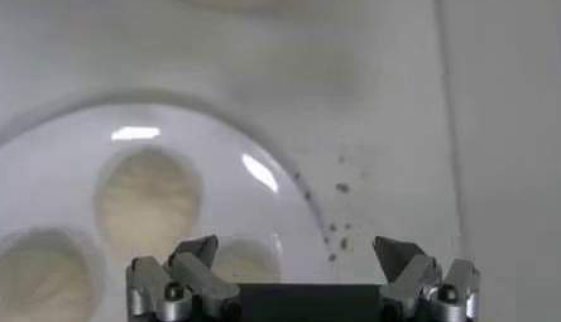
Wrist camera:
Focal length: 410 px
closer: the baozi at pixel (147, 197) or the spot at pixel (374, 5) = baozi at pixel (147, 197)
depth offset the spot at pixel (518, 286) relative to the spot at pixel (100, 250) (cm) = 8.3
depth to the spot at pixel (108, 310) (cm) = 32.6
viewer distance to the spot at pixel (8, 76) (cm) = 32.9
direct distance the spot at pixel (8, 76)–the baozi at pixel (147, 197) (cm) = 14.8
